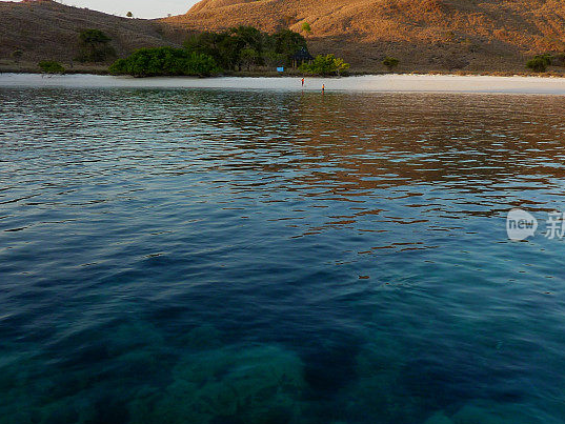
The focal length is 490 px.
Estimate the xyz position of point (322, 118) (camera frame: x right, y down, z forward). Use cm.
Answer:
(408, -939, 4949)

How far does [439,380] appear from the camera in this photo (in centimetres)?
789

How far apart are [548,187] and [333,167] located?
10275 millimetres

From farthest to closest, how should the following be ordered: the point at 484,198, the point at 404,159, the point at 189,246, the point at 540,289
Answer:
1. the point at 404,159
2. the point at 484,198
3. the point at 189,246
4. the point at 540,289

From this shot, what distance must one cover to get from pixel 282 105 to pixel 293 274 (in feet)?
182

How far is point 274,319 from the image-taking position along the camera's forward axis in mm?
9903

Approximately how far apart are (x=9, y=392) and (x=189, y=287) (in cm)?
428

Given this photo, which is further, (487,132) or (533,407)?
(487,132)

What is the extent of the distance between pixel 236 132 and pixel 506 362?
110 feet

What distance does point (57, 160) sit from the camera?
89.2 feet

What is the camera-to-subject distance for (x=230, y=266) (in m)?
12.6

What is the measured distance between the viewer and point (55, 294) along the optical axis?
36.5 feet

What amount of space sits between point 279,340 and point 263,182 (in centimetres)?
1373

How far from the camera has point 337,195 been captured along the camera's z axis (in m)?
20.0

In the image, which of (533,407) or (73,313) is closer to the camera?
(533,407)

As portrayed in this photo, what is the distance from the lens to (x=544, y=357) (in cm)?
842

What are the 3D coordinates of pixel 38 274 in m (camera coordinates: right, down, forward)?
(-5.80, 1.49, 12.18)

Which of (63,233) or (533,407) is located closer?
(533,407)

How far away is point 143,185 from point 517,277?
1557 cm

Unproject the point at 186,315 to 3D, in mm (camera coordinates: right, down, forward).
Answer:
(-1943, 2114, 10195)

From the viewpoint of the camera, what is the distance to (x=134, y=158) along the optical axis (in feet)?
92.1

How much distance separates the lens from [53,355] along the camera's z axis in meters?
8.78

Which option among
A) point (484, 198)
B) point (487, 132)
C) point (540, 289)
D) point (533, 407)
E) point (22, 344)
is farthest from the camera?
point (487, 132)
